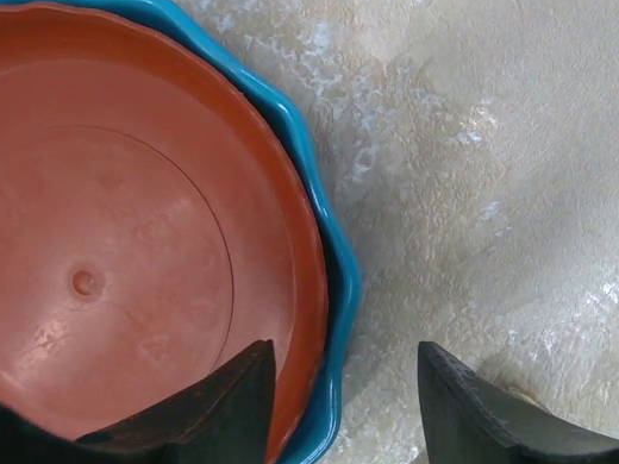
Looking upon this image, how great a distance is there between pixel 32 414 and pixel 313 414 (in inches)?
4.23

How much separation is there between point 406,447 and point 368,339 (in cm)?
4.1

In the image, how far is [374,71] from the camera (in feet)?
0.538

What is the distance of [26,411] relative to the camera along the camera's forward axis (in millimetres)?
194

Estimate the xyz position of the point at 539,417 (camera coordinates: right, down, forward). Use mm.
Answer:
(38, 31, 83)

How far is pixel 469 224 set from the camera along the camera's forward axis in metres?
0.164

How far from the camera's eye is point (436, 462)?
117 millimetres

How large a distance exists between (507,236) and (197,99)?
0.348ft

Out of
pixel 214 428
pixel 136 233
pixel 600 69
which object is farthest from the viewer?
pixel 136 233

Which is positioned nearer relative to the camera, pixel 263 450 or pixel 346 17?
pixel 263 450

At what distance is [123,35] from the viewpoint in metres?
0.153

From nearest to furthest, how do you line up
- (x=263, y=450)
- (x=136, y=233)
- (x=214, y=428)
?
(x=214, y=428) < (x=263, y=450) < (x=136, y=233)

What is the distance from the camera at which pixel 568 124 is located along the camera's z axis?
0.154 metres

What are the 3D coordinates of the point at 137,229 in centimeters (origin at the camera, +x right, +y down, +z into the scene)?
(-5.6, -0.1, 17.5)

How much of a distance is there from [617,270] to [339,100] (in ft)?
0.343

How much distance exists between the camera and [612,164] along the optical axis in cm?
15.3

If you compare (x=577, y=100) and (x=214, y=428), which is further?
(x=577, y=100)

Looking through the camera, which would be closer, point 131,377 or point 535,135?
point 535,135

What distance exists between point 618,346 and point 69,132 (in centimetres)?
19.1

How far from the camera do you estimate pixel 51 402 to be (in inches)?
7.57

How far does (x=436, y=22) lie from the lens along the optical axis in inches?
6.22

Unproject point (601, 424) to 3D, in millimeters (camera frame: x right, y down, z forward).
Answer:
(97, 64, 164)

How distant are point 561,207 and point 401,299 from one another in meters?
0.059
